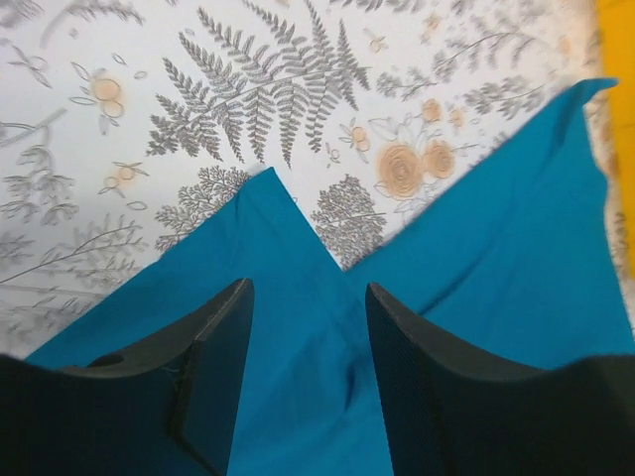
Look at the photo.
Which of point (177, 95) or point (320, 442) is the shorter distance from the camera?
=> Point (177, 95).
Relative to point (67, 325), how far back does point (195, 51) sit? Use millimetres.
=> 29 mm.
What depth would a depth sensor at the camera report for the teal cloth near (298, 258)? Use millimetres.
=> 244 mm.
